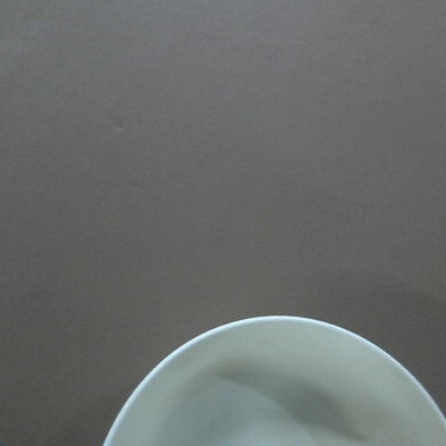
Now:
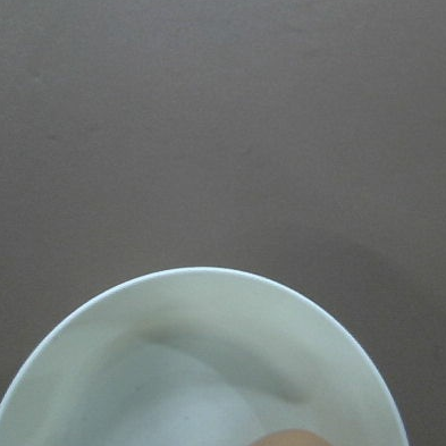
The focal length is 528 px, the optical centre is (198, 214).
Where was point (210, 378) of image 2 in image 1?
[278, 415]
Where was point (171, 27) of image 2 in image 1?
[241, 82]
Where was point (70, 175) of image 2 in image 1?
[150, 220]
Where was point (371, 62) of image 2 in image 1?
[427, 117]
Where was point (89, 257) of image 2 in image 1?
[167, 297]
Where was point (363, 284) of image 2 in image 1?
[420, 329]
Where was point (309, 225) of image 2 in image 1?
[369, 272]
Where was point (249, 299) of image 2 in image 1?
[321, 345]
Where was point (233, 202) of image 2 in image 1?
[298, 248]
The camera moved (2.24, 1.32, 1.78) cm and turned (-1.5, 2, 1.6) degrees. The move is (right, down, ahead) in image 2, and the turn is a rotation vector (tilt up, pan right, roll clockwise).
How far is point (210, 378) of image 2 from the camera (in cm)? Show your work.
Match in image 1: (278, 415)
Lens distortion: small
Without the rotation = (278, 415) rotated by (1.5, -2, -1.6) degrees = (264, 396)
Shift in x = 264 - 210 = 54 px
Pixels from centre = 264 - 198 = 66 px
Depth = (focal length × move right - pixels from centre × move ahead) / shift = (528 × 2.24 - 66 × 1.78) / 54 = (1182.72 - 117.48) / 54 = 1065.24 / 54 = 19.7 cm
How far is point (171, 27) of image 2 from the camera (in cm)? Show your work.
Match in image 1: (241, 82)
Lens distortion: small
Without the rotation = (241, 82) rotated by (1.5, -2, -1.6) degrees = (219, 67)
Shift in x = 219 - 171 = 48 px
Pixels from centre = 219 - 198 = 21 px
Depth = (focal length × move right - pixels from centre × move ahead) / shift = (528 × 2.24 - 21 × 1.78) / 48 = (1182.72 - 37.38) / 48 = 1145.34 / 48 = 23.9 cm
